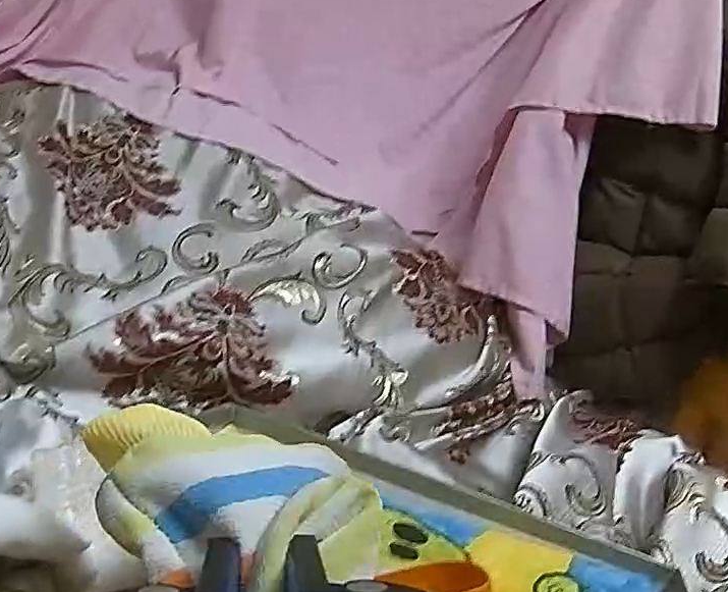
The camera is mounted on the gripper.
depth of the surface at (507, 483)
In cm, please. 67.9
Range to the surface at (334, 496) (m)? 0.156
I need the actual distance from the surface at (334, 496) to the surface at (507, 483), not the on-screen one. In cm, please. 55.6
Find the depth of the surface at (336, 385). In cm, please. 63.7
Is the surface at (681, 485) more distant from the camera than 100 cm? No
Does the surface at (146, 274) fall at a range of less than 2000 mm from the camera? Yes
